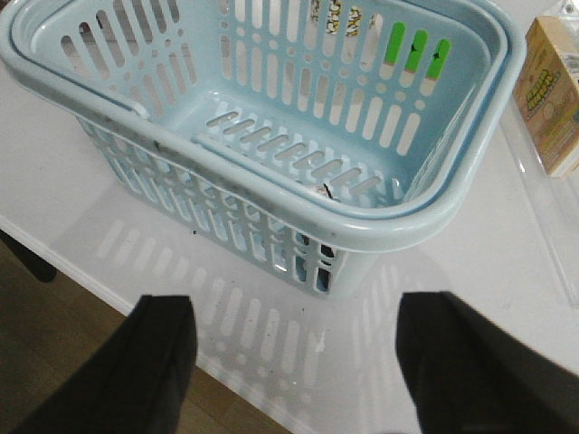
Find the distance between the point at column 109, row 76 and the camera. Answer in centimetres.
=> About 38.5 cm.
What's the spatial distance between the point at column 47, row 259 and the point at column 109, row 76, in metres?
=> About 0.173 m.
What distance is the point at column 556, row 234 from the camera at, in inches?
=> About 17.2 in.
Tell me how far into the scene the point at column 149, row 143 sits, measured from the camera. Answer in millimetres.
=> About 250 mm.
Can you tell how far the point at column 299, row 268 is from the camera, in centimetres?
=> About 36.2 cm.
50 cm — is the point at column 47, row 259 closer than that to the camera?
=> Yep.
